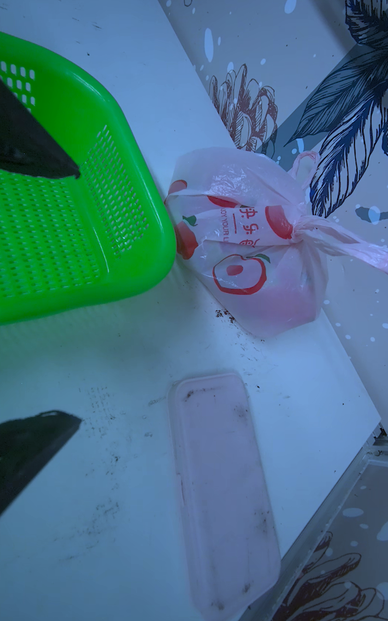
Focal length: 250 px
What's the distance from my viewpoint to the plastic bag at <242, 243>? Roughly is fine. Roughly 29 centimeters.
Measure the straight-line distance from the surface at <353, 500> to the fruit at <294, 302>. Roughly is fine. approx 37 centimeters
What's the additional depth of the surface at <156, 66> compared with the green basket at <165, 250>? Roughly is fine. Roughly 26 centimeters.
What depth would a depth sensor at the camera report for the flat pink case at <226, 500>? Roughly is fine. It's 26 centimeters away.
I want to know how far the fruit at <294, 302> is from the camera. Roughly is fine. The camera is 31 centimeters from the fruit at <294, 302>.
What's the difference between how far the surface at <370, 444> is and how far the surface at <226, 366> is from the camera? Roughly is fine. By about 13 centimeters.
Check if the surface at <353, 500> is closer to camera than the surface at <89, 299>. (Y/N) N
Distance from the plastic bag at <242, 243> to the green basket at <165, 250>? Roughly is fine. Just about 10 centimeters.
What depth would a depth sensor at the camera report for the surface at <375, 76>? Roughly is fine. I'd estimate 36 centimeters.
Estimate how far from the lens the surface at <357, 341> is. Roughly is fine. 48 centimeters.
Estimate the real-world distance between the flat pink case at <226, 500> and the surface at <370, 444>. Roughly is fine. Straight line: 36 centimeters.
